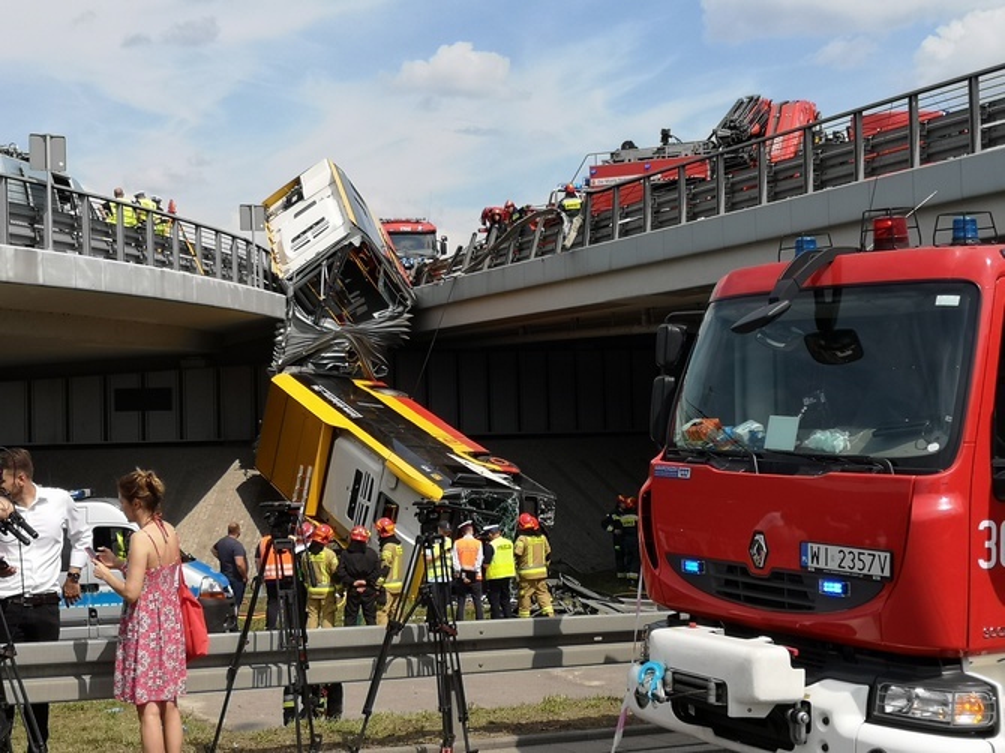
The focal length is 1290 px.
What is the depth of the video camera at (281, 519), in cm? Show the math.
Opposite edges: (261, 516), (302, 516)
Actual size ≈ 24.7 cm
Size in pixels = 302 - 261 = 41 px
Depth = focal length · actual size / size in pixels = 1290 · 24.7 / 41 = 777.1 cm
